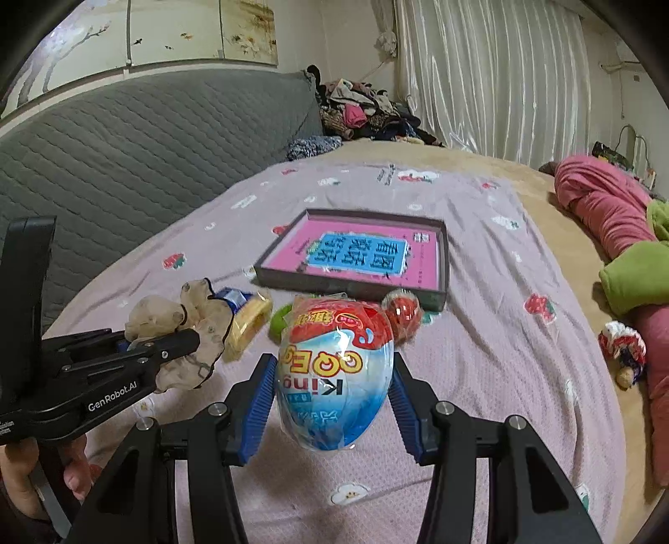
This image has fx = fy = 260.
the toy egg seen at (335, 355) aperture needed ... 5 cm
